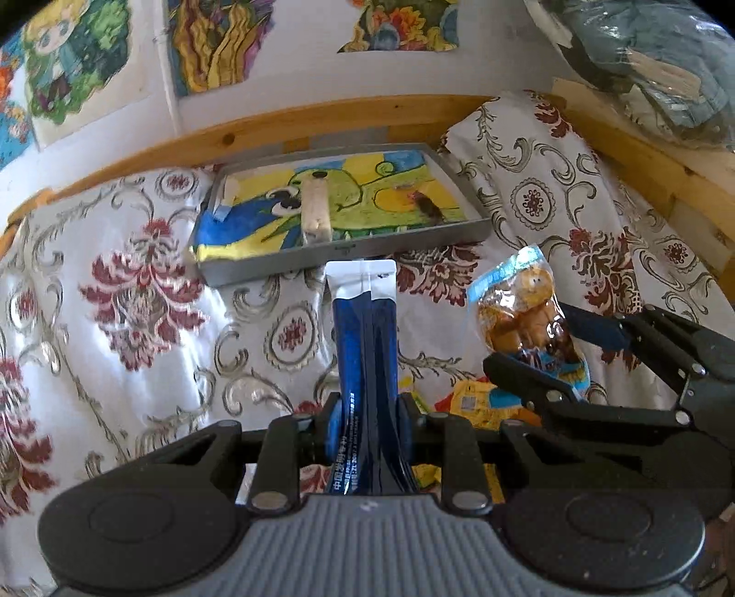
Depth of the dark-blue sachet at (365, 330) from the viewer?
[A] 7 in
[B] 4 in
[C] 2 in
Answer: A
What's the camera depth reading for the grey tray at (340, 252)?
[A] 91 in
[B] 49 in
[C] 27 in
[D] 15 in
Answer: D
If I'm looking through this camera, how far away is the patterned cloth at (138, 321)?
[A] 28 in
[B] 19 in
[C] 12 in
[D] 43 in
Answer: C
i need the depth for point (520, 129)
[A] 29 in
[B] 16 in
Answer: B
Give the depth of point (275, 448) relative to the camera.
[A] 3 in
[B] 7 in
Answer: A
